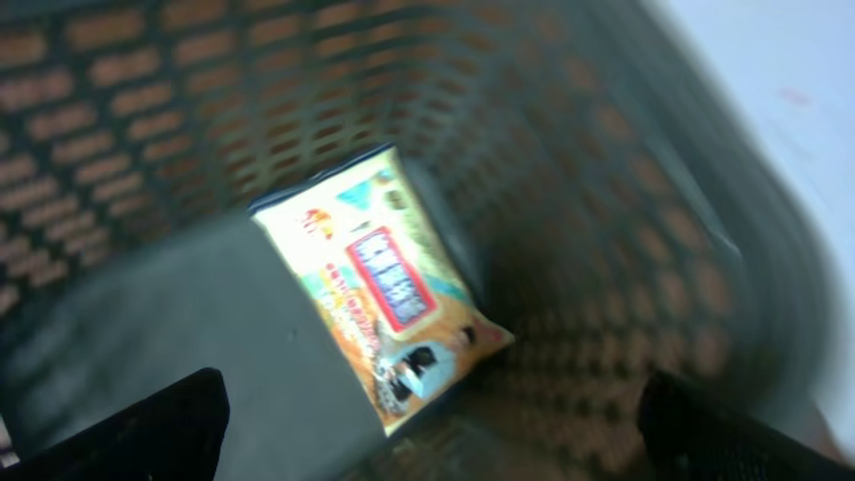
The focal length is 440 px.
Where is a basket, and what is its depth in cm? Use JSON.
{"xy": [631, 242], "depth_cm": 26.3}
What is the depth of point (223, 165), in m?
0.304
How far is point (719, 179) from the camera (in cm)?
21.2
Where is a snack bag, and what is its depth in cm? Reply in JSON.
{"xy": [352, 234], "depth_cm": 36.6}
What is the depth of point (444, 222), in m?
0.408
